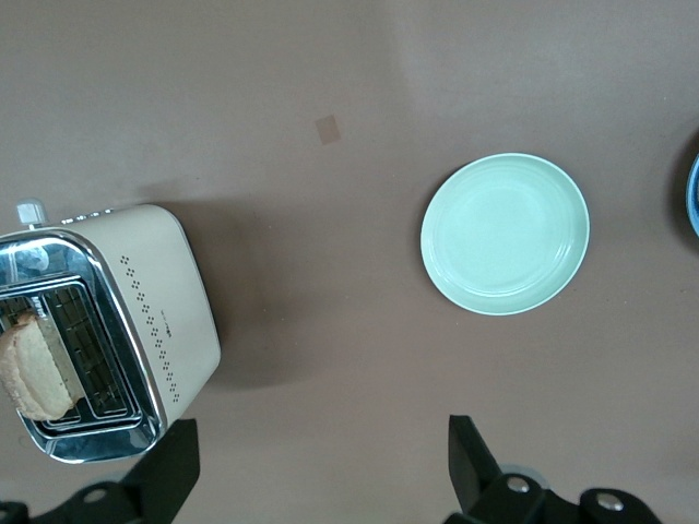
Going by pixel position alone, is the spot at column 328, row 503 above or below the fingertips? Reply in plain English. The spot at column 328, row 503 appears below the fingertips in the shot.
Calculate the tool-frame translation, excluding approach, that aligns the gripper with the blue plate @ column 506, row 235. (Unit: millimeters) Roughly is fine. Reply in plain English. The sideways and vertical offset from the gripper's axis to the blue plate @ column 506, row 235 is 200 millimetres to the right and 69 millimetres up.
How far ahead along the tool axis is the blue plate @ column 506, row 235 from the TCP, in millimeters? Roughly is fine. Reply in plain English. The approach depth from the fingertips to the blue plate @ column 506, row 235 is about 368 millimetres.
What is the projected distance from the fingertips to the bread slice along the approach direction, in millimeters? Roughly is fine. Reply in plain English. In the gripper's forward direction, the gap from the tips to the bread slice measures 219 millimetres.
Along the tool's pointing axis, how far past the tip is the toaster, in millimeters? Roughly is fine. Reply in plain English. The toaster lies ahead of the gripper tips, along the gripper axis, by 231 millimetres.
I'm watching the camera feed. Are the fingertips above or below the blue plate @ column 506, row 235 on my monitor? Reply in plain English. The fingertips appear below the blue plate @ column 506, row 235 in the image.
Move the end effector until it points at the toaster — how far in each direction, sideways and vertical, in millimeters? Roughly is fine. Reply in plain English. For the TCP to aim directly at the toaster, the required in-plane correction is 215 millimetres to the left and 34 millimetres up.
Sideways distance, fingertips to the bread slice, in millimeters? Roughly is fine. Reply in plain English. I need to move sideways to line up with the bread slice, and the move is 281 millimetres to the left.
